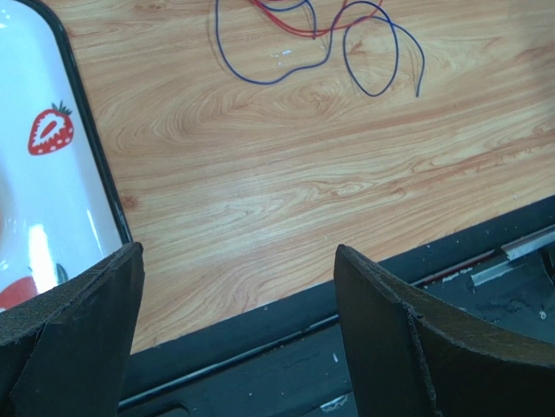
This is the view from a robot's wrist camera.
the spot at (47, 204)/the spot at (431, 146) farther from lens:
The spot at (431, 146)
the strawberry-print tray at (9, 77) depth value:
30cm
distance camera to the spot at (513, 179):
50cm
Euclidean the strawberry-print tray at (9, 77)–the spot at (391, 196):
35cm
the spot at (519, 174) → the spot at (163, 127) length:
39cm
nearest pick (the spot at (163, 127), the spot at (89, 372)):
The spot at (89, 372)
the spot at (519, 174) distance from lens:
50cm
